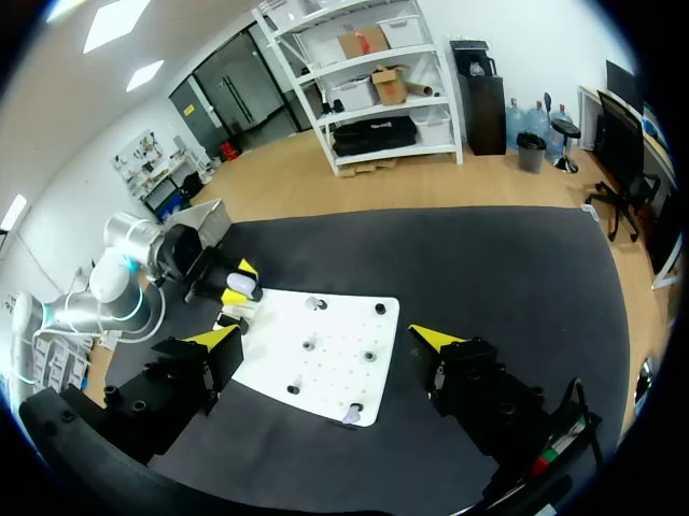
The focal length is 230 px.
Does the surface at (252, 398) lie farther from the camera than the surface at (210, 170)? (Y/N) N.
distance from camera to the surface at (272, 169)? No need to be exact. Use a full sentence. The distance from the camera to the surface at (272, 169) comes out to 288 cm.
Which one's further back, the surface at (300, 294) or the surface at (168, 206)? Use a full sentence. Comparing the surface at (300, 294) with the surface at (168, 206), the object at greater depth is the surface at (168, 206).
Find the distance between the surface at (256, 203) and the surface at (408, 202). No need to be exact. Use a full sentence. The real-world distance between the surface at (256, 203) and the surface at (408, 202) is approximately 160 cm.
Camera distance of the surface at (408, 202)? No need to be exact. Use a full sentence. The surface at (408, 202) is at a depth of 151 cm.
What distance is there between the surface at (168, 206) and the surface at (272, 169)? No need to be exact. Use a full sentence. The 3D distance between the surface at (168, 206) and the surface at (272, 169) comes to 198 cm.
